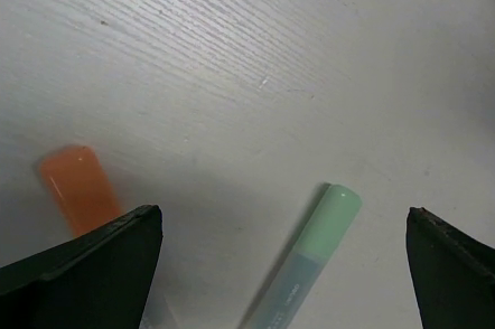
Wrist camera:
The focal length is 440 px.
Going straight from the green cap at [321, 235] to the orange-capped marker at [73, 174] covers 13.3 centimetres.
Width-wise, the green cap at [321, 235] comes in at 2.2 centimetres.
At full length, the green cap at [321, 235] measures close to 4.6 centimetres.
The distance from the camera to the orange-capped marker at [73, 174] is 19.2 centimetres.
